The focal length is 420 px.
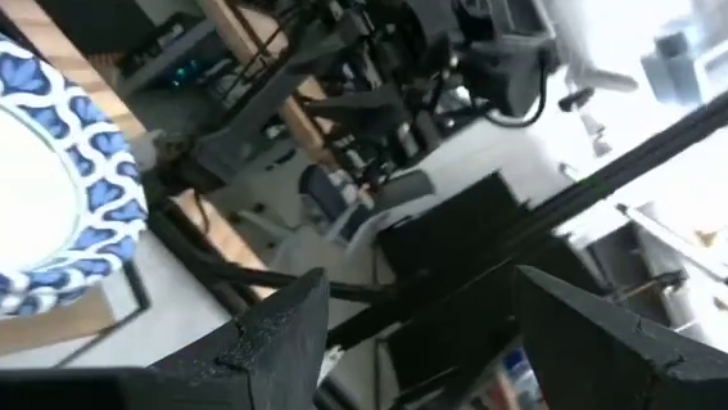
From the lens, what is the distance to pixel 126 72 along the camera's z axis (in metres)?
2.25

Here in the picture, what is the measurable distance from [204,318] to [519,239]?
0.49 meters

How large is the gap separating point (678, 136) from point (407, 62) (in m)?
0.43

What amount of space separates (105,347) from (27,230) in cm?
26.7

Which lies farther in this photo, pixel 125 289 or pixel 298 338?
pixel 125 289

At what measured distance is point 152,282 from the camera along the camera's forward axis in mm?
578

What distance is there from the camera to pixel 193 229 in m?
0.68

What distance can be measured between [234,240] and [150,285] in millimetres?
238

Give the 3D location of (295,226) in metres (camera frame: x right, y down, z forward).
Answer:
(-0.399, 0.131, 2.489)

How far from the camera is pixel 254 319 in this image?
0.07 m

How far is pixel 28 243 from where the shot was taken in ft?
0.81

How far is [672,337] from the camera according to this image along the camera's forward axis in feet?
0.21

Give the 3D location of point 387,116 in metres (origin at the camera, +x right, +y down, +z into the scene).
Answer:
(0.021, -0.078, 0.368)

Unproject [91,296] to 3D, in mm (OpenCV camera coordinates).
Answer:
(-191, 64, 297)

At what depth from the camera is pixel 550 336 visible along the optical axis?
8.3cm

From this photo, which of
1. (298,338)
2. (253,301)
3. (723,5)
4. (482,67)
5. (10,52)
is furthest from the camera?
(723,5)

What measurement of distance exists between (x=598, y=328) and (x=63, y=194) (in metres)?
0.32

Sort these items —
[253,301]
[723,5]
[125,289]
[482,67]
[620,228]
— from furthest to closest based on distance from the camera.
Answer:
[620,228] > [723,5] > [253,301] > [125,289] > [482,67]

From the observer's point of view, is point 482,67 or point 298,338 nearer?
point 298,338

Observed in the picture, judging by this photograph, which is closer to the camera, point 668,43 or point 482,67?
point 482,67

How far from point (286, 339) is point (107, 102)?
2.630ft

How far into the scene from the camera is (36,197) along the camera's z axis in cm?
26.8

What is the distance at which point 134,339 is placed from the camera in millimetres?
499
